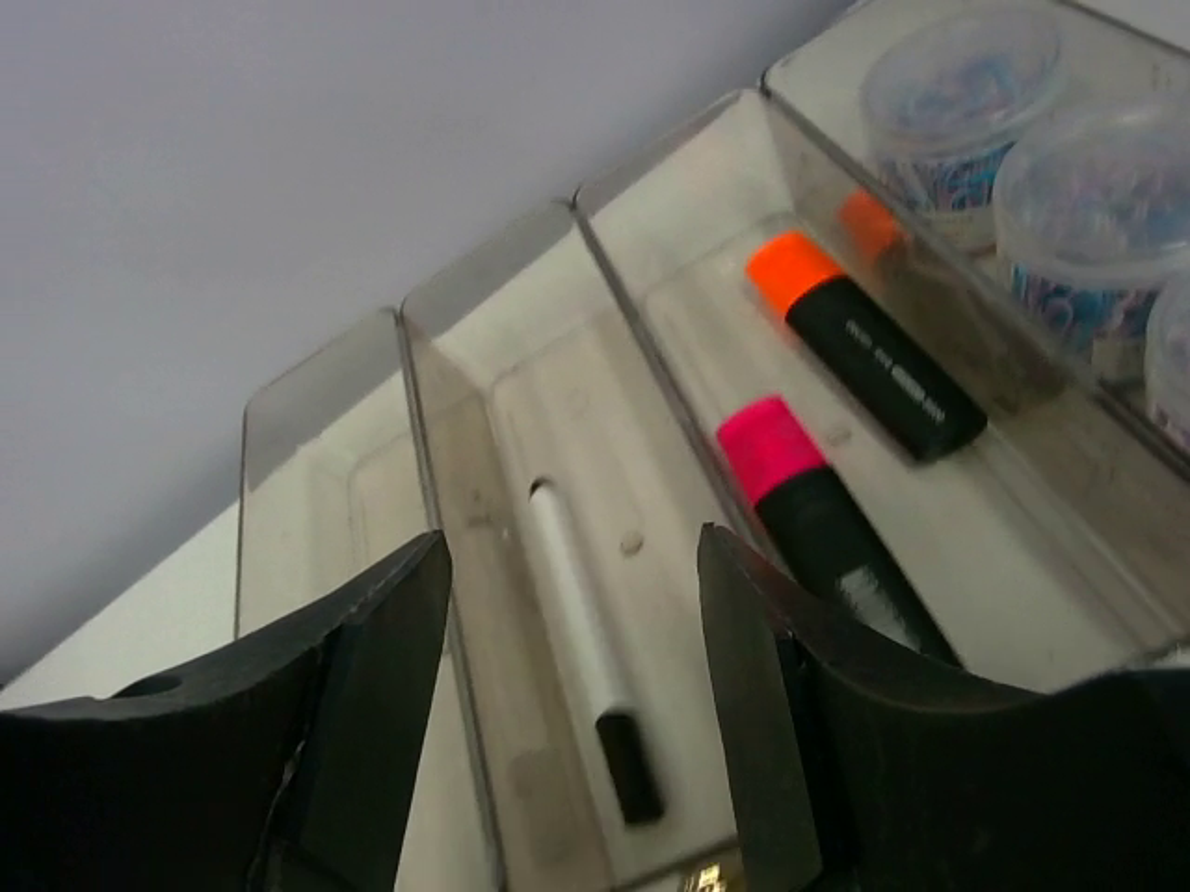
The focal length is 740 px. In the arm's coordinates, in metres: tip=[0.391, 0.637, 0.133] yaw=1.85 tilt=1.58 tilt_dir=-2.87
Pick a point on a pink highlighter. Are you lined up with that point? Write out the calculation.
Pink highlighter: pixel (820, 530)
Going straight down, the gripper lands at: (708, 700)
Error right in the image: about 0.043 m
Error up in the image: about 0.034 m
Image right, in the arm's axes = (cos(yaw), sin(yaw)) = (cos(1.85), sin(1.85)) = (-0.276, 0.961)
Image up, in the arm's axes = (-sin(yaw), cos(yaw)) = (-0.961, -0.276)
Move = error right * image right + error up * image up = 0.043 * (-0.276, 0.961) + 0.034 * (-0.961, -0.276) = (-0.045, 0.032) m
Goal = tip + move = (0.391, 0.637) + (-0.045, 0.032) = (0.346, 0.669) m
Distance to move = sqrt((-0.045)^2 + 0.032^2) = 0.055 m
Lined up (within 0.02 m)? 0.055 >= 0.02, so no
